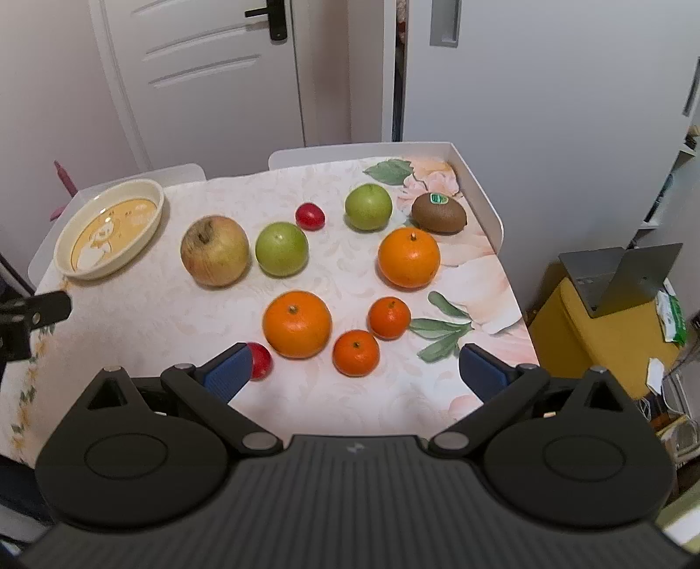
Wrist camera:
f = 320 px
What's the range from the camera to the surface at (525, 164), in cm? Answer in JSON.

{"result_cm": 57.2}

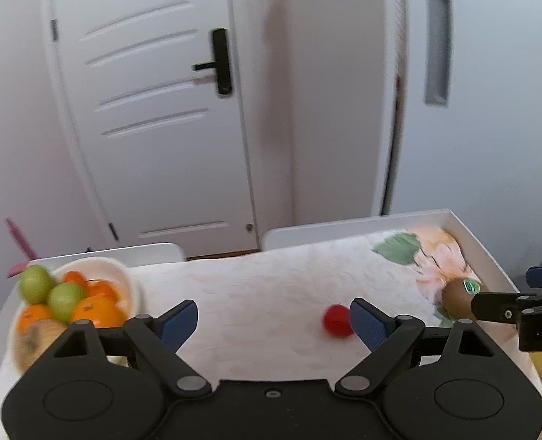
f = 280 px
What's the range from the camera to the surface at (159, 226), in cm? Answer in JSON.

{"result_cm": 132.2}

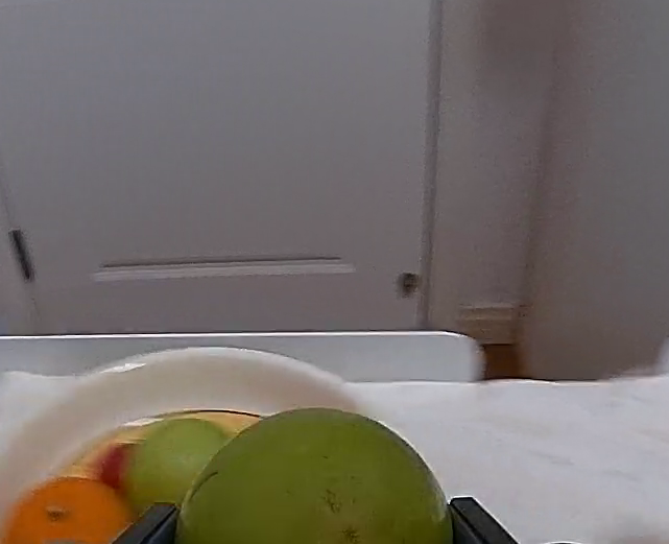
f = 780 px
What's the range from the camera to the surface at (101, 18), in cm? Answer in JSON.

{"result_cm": 113.3}

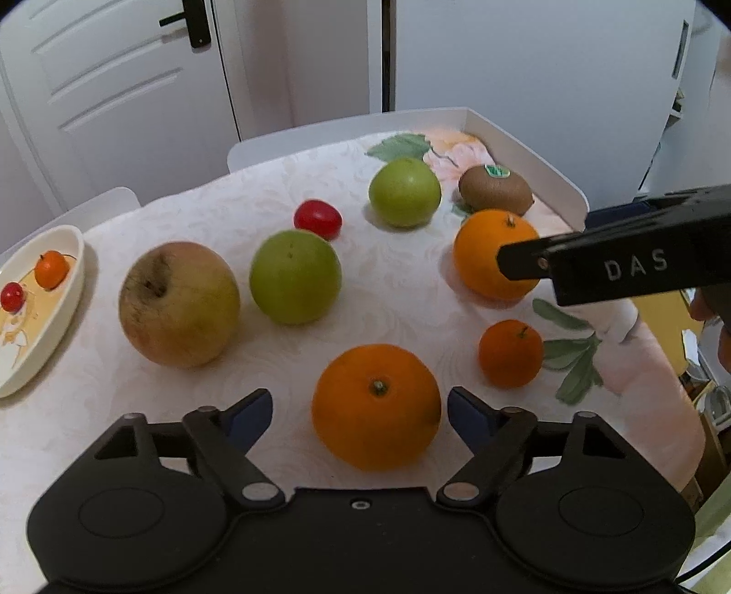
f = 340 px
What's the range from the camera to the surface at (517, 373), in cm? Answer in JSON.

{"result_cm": 16.1}

